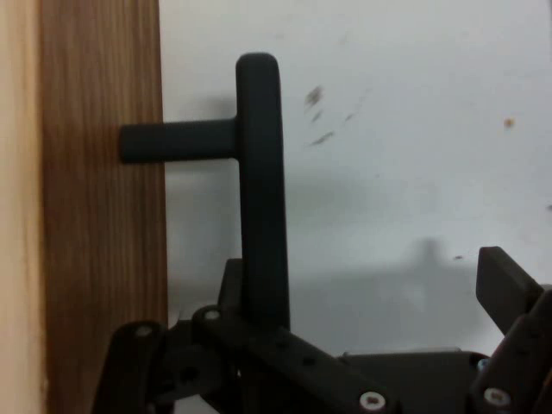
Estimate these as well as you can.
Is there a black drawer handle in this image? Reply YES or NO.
YES.
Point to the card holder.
I don't see the card holder anywhere in the frame.
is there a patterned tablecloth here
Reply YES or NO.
NO.
